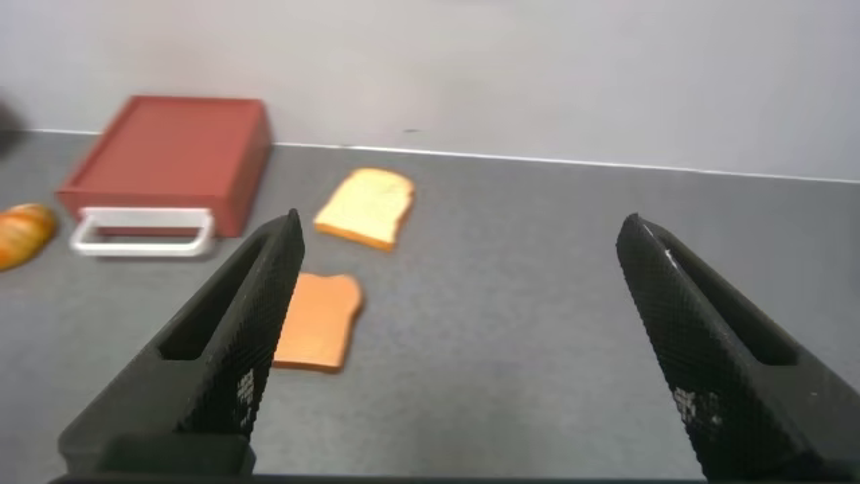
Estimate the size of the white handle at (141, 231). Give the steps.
Actual span ≈ 16.0 cm
Endpoints: (74, 231), (212, 231)
Span in pixels = 212 − 74 = 138 px
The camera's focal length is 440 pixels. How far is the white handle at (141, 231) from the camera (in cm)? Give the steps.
Depth = focal length × actual span / span in pixels = 440 × 16.0 / 138 = 51.0 cm
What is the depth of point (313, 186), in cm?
64.7
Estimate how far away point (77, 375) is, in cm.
44.6
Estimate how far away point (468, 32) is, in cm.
57.1
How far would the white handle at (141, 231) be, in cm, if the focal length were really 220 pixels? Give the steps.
Depth = focal length × actual span / span in pixels = 220 × 16.0 / 138 = 25.5 cm
